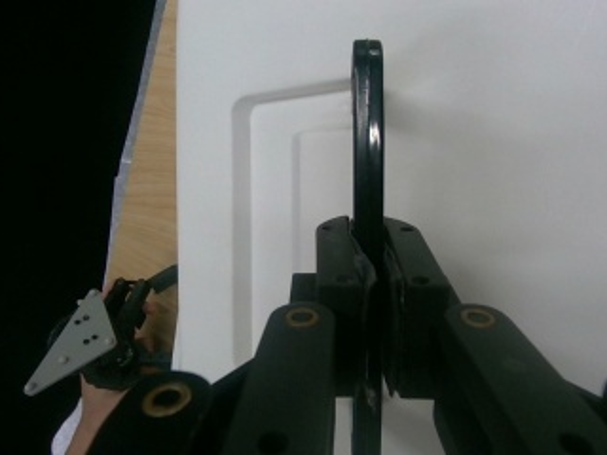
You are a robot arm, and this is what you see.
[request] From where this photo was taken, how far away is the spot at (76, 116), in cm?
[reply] About 92.9 cm from the camera.
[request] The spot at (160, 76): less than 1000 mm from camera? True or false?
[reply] true
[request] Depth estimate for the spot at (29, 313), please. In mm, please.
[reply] Roughly 952 mm from the viewpoint.
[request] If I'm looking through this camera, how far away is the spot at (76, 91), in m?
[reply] Looks like 0.916 m.
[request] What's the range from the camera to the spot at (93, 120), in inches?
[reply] Somewhere near 37.5 in.
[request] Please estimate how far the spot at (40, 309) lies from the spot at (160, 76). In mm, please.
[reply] Approximately 708 mm.
